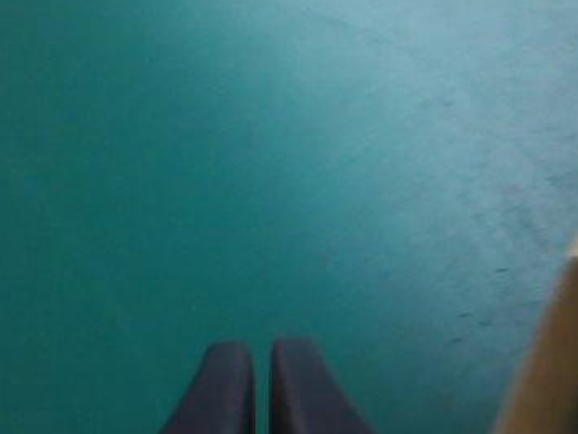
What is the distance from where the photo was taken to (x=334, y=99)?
0.457 meters

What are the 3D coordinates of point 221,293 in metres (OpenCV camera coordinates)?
(-0.037, 0.042, 0.447)

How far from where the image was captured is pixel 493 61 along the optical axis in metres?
0.438

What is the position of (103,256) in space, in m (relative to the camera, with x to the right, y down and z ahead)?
(-0.108, 0.023, 0.472)

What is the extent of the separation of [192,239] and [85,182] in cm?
8.1

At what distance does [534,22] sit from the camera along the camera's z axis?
0.437m

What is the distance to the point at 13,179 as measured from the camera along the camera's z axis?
0.502 meters

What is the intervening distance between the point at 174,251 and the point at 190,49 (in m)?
0.126

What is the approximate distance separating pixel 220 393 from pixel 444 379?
324mm

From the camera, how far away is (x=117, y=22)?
1.679 ft

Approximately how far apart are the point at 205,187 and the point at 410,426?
0.171 metres

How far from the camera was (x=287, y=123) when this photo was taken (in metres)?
0.462

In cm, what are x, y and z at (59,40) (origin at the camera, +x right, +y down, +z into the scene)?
(-14.9, -11.6, 52.0)

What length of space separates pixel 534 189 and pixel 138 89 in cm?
23.9

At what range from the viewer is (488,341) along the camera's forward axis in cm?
40.5

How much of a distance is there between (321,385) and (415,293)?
324 millimetres

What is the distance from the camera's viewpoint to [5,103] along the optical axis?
0.518 m

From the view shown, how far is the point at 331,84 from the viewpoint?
1.510 feet
